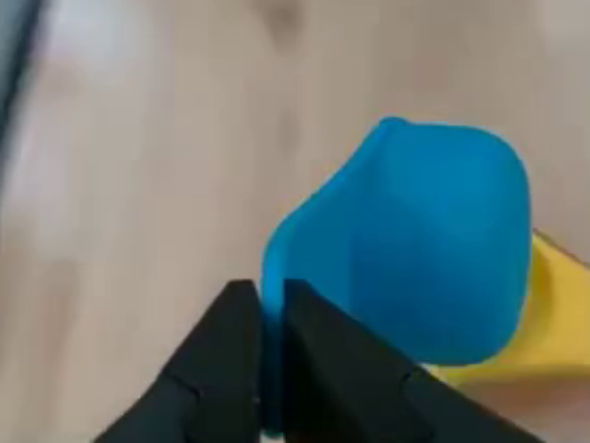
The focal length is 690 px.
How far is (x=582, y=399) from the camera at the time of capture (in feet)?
1.070

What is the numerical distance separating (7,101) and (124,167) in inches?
5.70

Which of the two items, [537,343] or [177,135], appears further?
[177,135]

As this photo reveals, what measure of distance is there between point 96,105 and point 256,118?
0.134 m

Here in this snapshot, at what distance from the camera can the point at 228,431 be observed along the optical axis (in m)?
0.061

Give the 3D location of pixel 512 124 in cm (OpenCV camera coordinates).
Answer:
(11.5, -5.3, 38.7)

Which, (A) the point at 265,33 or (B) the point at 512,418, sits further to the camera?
(A) the point at 265,33

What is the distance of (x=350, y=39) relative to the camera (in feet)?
1.452

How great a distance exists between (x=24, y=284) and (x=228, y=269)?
152 mm

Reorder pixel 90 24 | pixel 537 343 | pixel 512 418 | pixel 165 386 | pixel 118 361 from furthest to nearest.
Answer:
1. pixel 90 24
2. pixel 118 361
3. pixel 512 418
4. pixel 537 343
5. pixel 165 386

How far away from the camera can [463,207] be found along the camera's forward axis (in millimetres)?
163

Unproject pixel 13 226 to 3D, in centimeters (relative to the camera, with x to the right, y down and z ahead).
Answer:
(-20.3, 0.4, 47.5)

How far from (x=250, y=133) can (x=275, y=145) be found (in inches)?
0.84

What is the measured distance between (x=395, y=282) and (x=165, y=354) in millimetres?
267

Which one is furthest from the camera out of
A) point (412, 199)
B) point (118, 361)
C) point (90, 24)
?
point (90, 24)

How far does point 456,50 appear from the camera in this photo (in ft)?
1.359

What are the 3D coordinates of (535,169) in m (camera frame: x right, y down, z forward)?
(0.123, -0.027, 0.373)

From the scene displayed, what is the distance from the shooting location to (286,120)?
1.426 feet

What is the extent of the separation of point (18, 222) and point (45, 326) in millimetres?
89

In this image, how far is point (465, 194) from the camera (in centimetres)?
16.4

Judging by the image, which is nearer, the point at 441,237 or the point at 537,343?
the point at 441,237

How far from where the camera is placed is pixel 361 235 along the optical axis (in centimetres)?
15.5

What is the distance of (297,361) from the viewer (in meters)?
0.085
